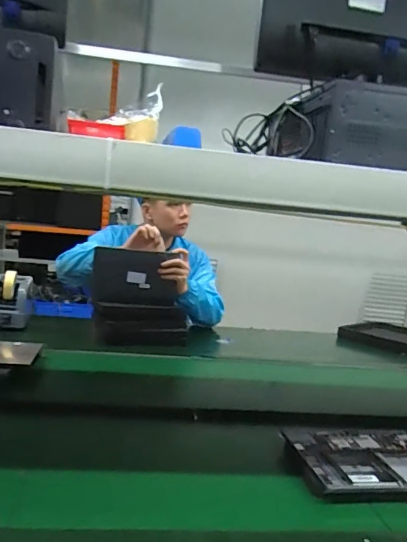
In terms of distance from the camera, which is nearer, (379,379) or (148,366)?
(148,366)

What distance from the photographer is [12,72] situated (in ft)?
2.355

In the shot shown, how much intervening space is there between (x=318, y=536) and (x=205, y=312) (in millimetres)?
912

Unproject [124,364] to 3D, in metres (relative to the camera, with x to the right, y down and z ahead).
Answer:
(-0.200, 0.234, 1.109)

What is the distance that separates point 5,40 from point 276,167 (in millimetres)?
451

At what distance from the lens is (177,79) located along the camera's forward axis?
116.0 centimetres

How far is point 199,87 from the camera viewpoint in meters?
1.203

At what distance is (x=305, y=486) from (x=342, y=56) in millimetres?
847

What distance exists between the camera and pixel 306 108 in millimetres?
893

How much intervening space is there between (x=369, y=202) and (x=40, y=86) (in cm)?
57.6

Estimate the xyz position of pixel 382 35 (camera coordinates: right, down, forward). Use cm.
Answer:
(37.2, -49.4, 100.8)

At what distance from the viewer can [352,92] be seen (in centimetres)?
79.4

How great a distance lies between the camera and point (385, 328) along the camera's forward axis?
5.681 feet

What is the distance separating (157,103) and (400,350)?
3.600 feet

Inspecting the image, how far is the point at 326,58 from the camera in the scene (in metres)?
1.002

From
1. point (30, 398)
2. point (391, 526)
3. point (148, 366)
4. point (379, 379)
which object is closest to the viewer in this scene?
point (391, 526)

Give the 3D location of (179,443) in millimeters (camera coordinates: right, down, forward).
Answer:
(-45, 314, 810)

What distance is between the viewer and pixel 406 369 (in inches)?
51.79

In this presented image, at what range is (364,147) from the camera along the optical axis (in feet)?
2.719

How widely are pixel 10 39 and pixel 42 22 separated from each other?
0.966 ft

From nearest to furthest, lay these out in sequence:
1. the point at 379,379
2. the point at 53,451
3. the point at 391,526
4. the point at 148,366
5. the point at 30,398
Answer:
the point at 391,526, the point at 53,451, the point at 30,398, the point at 148,366, the point at 379,379

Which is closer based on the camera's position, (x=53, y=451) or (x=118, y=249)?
(x=53, y=451)

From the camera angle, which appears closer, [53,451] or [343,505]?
[343,505]
